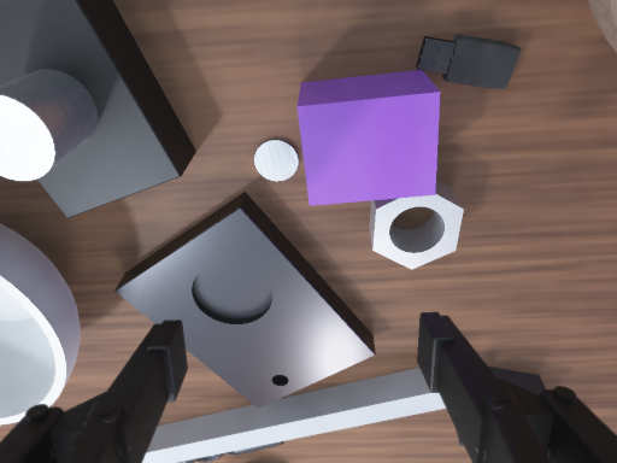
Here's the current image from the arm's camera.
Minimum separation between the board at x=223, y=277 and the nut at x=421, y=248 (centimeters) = 3.8
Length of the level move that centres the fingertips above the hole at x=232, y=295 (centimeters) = 5.9
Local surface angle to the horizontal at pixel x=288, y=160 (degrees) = 0
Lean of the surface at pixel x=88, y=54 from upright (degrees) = 90
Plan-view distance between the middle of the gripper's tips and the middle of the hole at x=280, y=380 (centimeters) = 11.1
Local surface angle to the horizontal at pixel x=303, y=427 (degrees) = 0
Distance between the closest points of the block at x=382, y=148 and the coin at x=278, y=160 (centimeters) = 0.5
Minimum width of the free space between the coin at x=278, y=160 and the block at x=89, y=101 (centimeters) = 2.7
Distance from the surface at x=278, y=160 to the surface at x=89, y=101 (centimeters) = 8.0
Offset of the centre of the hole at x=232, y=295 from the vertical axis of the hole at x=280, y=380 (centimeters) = 7.0
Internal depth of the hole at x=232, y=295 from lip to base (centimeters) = 0.4
